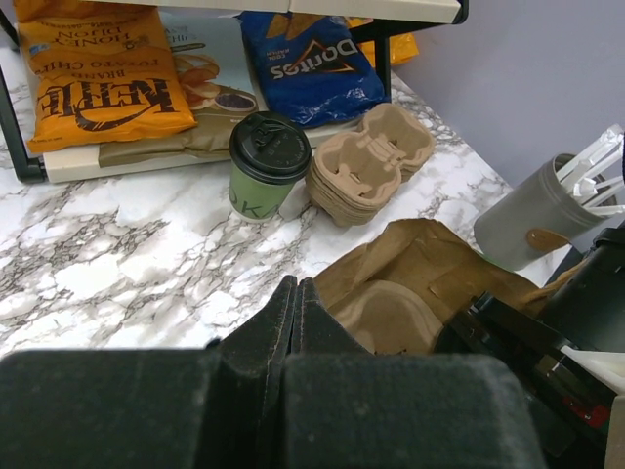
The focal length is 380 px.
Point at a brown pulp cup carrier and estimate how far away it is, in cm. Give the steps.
Pixel: (361, 166)
Edges: (337, 134), (396, 190)
Size in the image = sqrt((396 - 337)^2 + (190 - 134)^2) = 81 px
True size ≈ 10.4 cm
Depth = focal length * true size / size in the image = 380 * 10.4 / 81 = 48.8 cm
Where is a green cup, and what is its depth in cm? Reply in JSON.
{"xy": [270, 149], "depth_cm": 39.7}
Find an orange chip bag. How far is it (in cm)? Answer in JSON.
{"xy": [109, 87], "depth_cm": 42.1}
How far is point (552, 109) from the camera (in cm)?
63.1
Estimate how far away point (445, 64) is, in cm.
72.3
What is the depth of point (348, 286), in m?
0.190
